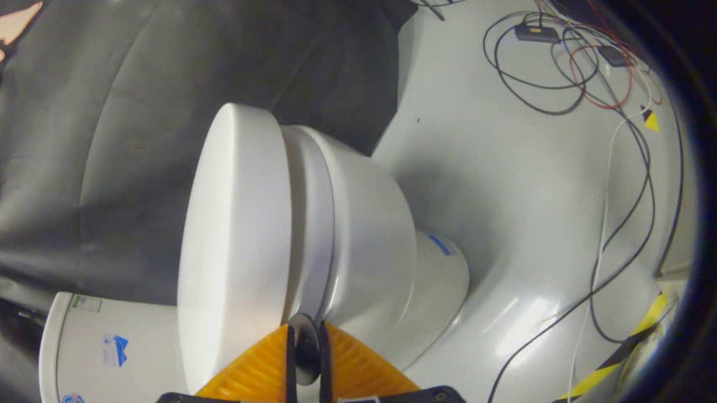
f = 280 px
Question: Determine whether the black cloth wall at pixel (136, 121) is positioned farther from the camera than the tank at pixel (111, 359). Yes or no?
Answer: yes

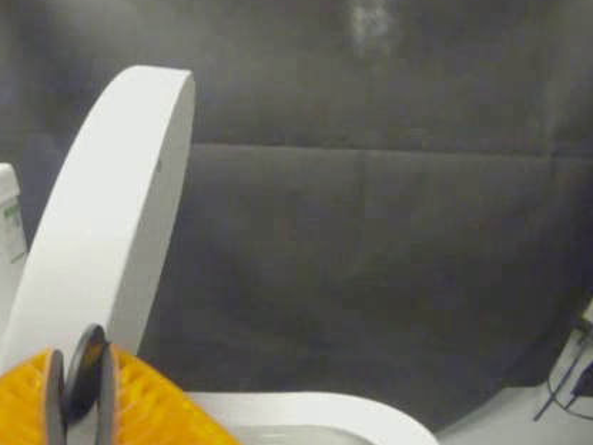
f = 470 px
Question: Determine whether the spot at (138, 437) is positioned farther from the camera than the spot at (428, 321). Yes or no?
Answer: no

